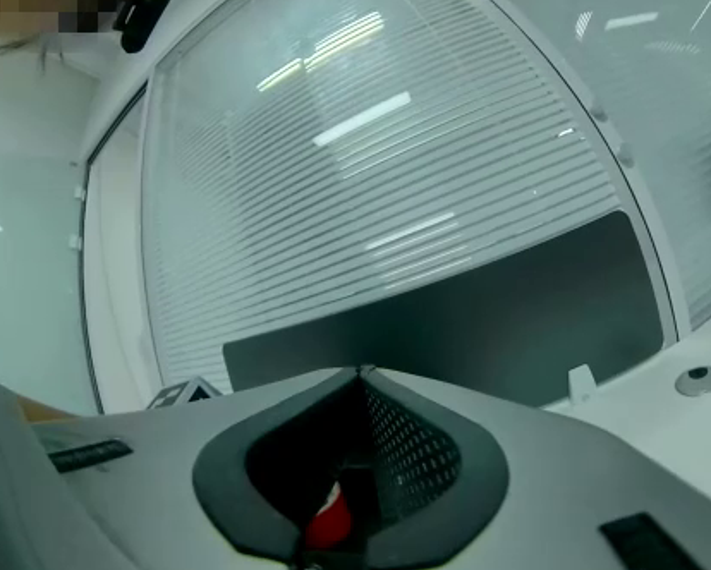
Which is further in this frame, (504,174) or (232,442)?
(504,174)

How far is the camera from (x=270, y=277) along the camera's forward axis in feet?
1.75

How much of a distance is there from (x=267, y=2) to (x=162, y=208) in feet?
2.75

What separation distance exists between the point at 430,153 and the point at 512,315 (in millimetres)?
300

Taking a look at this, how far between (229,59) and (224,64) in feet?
0.08

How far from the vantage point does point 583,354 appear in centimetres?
30.9

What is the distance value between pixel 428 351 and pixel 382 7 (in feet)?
2.60

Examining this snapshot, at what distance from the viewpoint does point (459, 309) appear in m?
0.37

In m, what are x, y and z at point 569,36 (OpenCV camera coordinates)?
(0.432, -0.469, 0.273)

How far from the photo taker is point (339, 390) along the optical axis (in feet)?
0.32

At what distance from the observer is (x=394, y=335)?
0.41 metres

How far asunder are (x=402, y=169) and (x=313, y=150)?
0.20 m

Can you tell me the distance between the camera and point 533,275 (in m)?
0.33

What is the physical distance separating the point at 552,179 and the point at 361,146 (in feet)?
1.15

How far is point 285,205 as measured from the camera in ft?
1.71

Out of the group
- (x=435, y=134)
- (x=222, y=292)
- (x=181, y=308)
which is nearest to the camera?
(x=435, y=134)

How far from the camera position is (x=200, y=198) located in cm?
63.0

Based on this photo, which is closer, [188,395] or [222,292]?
[188,395]

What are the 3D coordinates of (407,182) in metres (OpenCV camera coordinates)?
(0.093, -0.178, 0.426)

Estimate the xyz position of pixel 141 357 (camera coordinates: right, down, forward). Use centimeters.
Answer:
(-115.7, 44.2, 120.3)

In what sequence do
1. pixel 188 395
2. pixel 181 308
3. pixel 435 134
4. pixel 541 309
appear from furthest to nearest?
1. pixel 181 308
2. pixel 435 134
3. pixel 541 309
4. pixel 188 395

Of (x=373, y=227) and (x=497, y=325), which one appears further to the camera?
(x=373, y=227)

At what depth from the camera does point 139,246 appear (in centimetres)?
72.8
